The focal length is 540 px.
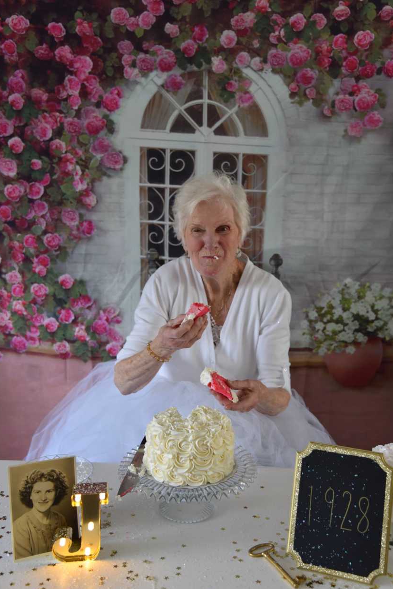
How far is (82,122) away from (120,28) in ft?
1.56

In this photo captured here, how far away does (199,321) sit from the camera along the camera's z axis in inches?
80.4

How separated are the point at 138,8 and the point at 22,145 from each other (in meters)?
0.85

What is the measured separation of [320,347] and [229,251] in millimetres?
839

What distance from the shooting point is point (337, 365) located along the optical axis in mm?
2825

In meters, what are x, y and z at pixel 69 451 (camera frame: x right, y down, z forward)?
(-0.53, 0.65, 2.27)

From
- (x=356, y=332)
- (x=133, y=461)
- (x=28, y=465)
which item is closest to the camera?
(x=28, y=465)

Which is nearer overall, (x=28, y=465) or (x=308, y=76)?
(x=28, y=465)

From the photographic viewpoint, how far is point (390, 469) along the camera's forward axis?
1.19 m

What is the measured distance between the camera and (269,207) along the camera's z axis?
269cm

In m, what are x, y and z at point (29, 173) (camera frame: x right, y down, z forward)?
(-0.83, -0.60, 2.70)

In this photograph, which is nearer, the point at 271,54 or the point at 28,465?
the point at 28,465

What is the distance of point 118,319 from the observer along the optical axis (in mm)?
2823

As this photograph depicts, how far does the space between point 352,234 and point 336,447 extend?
5.49ft

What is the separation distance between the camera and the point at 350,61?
2560 mm

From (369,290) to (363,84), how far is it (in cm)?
100

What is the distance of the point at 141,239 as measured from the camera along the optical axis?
9.01 feet

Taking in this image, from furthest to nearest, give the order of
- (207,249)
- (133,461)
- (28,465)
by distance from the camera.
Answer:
(207,249) > (133,461) > (28,465)

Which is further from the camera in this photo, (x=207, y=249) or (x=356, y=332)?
(x=356, y=332)

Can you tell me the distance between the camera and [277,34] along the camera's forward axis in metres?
2.55

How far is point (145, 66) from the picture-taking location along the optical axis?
2.59 meters

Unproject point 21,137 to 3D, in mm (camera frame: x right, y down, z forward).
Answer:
(-861, -770, 2673)

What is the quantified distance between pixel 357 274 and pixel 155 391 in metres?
1.20
